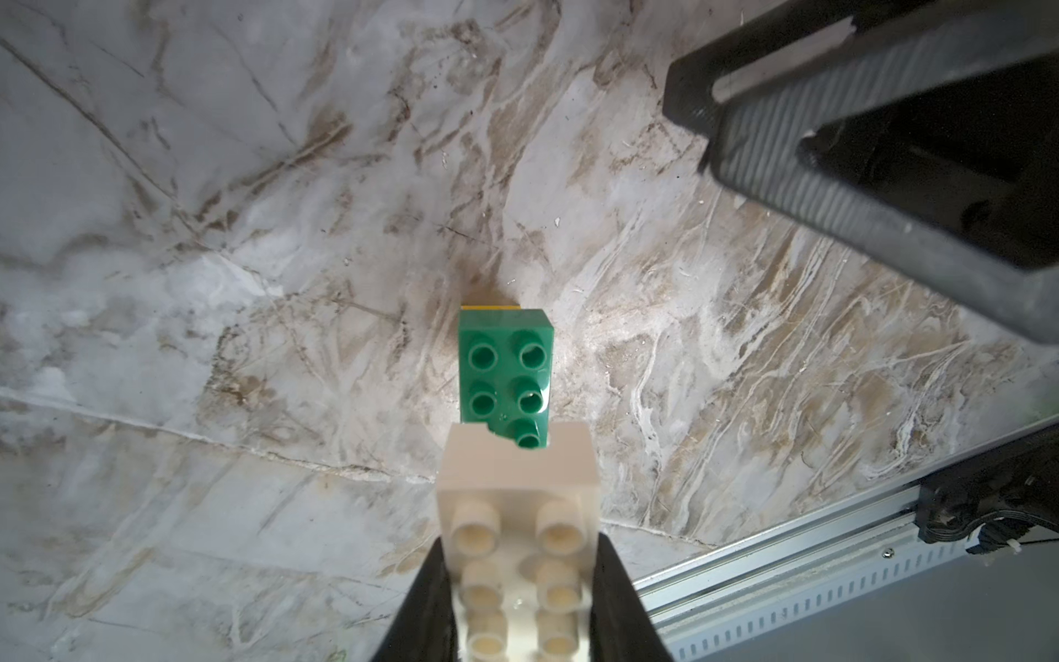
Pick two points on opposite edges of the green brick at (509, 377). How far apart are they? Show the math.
Real span ≈ 3.1 cm
Endpoints: (459, 376), (549, 379)
Span in the image = √((549 − 459)² + (379 − 376)²) = 90 px
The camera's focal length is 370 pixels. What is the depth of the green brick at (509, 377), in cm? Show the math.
Depth = focal length × real span ÷ span in the image = 370 × 3.1 ÷ 90 = 12.7 cm
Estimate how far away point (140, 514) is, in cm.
21.1
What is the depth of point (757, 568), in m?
0.311
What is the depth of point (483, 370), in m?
0.121
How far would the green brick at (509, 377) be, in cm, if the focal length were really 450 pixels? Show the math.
Depth = focal length × real span ÷ span in the image = 450 × 3.1 ÷ 90 = 15.5 cm
